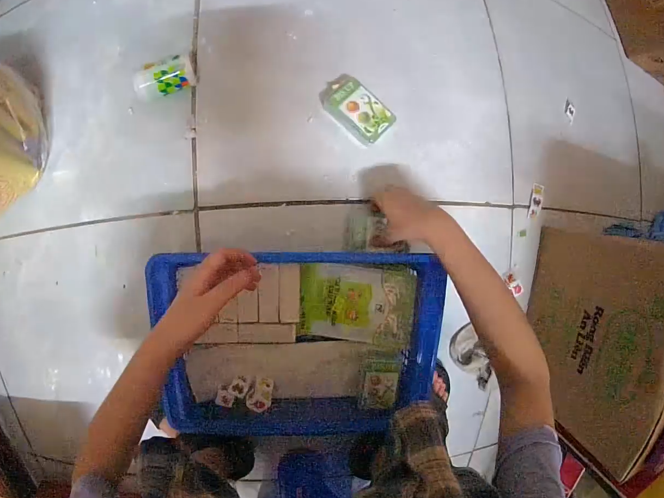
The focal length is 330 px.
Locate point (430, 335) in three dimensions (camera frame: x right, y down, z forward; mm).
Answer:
(134, 112, 421)

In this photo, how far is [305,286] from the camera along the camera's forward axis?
449 millimetres

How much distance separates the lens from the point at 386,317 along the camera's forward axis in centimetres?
43.6

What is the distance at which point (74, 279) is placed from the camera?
411 mm

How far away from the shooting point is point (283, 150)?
0.441 m

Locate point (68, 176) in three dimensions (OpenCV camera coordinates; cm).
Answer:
(-39.9, -12.5, 38.8)

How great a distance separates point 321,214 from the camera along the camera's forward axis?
0.469m

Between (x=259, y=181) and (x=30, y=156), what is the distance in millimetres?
381

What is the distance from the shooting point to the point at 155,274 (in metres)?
0.360

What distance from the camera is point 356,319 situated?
0.442 m

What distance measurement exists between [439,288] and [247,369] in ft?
0.950

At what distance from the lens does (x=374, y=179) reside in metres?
0.450

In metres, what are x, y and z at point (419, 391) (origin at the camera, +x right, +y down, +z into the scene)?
(0.127, 0.196, 0.429)

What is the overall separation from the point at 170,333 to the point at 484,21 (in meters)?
0.690

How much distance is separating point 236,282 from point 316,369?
9.16 inches

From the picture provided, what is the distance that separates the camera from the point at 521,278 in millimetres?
525

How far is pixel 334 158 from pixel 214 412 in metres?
0.408
